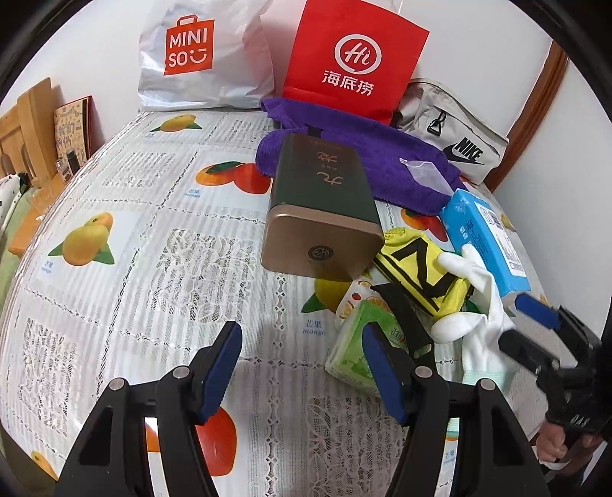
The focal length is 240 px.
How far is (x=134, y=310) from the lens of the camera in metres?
0.136

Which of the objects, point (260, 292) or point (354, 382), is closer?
point (354, 382)

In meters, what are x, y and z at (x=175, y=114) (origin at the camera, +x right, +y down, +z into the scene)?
(-0.217, -0.261, 0.298)

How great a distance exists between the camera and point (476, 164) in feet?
1.393

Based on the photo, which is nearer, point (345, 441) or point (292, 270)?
point (345, 441)

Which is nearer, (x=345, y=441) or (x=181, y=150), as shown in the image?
(x=345, y=441)

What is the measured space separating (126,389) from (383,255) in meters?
0.203

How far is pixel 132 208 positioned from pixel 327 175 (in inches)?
7.30

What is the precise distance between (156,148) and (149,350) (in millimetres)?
258

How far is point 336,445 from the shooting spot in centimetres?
12.2

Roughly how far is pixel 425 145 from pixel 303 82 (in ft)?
0.916

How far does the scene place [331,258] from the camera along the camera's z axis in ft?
0.555

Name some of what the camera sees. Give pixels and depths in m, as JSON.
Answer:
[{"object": "fruit-print counter", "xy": [134, 268], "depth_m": 0.152}, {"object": "blue wipes pack", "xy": [484, 233], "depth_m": 0.218}, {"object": "purple towel", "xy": [379, 161], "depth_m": 0.337}, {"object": "green tissue pack", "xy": [354, 344], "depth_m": 0.138}, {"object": "dark green tin", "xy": [323, 207], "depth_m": 0.148}, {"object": "yellow-and-black pouch", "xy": [425, 268], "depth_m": 0.192}]

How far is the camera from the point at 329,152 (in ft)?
0.628

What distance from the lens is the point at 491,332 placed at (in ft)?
0.431

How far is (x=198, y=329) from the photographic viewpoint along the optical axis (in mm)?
144

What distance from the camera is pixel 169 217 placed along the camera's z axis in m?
0.187

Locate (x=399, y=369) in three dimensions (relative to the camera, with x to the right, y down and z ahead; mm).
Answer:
(35, 37, 74)
